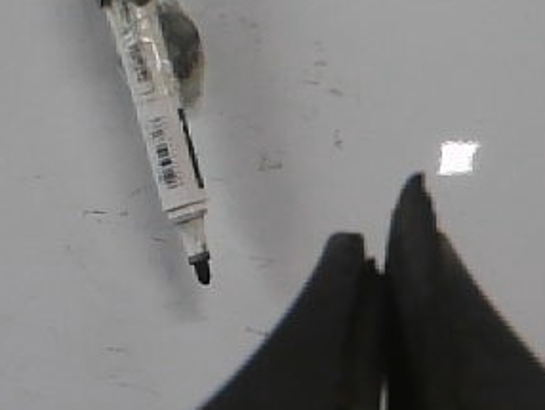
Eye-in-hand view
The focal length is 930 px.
The camera sees the point at (406, 241) at a depth of 11 cm.
The distance from the camera to the point at (121, 395) comes out to 32 cm.
The estimated depth of the point at (161, 328) from the camera is 32 cm.
The camera sees the point at (467, 0) at a depth of 31 cm.
Along the camera's viewing axis, the point at (521, 269) is 30 cm out.
A straight line from the point at (161, 328) to the point at (347, 61) would be 11 cm long.
The range from the camera to the point at (313, 258) is 32 cm.
